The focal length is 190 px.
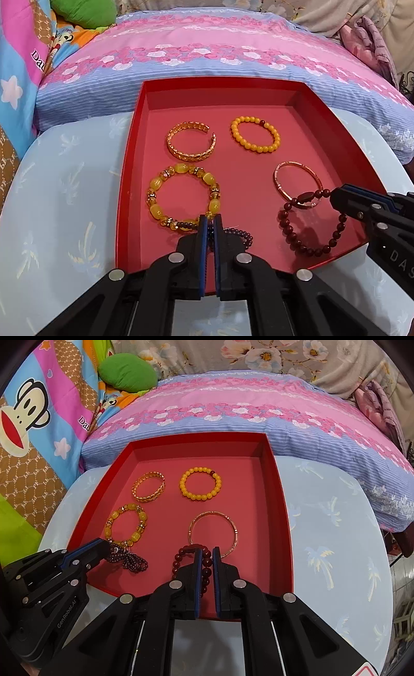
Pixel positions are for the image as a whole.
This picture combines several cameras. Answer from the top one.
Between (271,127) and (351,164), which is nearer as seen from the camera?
(351,164)

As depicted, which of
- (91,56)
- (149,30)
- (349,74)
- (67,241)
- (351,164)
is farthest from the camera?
(149,30)

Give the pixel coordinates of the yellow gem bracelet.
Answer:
[184, 195]

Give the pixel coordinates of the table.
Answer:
(62,186)

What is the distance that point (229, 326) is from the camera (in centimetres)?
11.1

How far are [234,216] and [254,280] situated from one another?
10.9 cm

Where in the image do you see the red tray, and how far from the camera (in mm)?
(127, 166), 147 mm

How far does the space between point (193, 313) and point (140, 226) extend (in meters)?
0.088

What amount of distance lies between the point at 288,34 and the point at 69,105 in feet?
2.664

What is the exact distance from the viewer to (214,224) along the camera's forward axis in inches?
4.27

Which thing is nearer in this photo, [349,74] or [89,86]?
[89,86]

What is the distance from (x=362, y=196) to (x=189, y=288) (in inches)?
5.13

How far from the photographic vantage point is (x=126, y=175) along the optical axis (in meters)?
0.143

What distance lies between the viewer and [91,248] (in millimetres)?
143

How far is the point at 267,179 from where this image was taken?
0.199m

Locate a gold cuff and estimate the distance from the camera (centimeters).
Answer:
(190, 141), 22.7 centimeters

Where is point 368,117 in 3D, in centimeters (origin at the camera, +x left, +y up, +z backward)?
(-40.8, 12.9, -35.0)

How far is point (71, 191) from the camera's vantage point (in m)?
0.178

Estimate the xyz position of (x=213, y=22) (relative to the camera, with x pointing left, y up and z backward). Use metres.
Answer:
(-0.022, 0.544, -0.577)

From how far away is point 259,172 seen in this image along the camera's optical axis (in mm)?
204

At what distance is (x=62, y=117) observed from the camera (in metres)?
0.280

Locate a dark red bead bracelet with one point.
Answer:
(310, 227)
